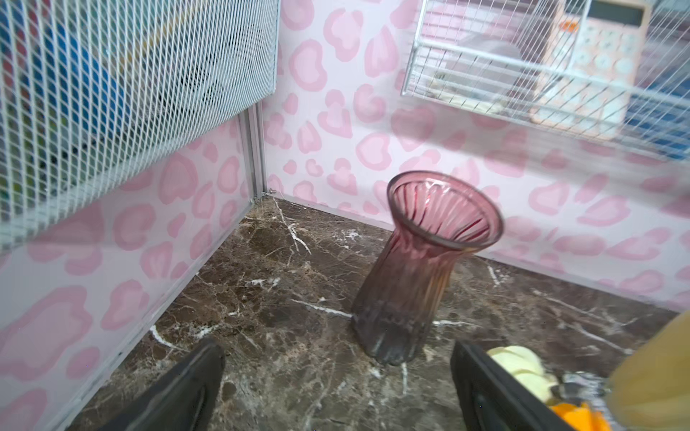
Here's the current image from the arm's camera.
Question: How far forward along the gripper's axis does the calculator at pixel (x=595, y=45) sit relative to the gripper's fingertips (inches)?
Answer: 8.7

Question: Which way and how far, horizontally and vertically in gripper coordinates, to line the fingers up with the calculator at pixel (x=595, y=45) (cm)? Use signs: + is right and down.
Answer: [25.6, -12.0]

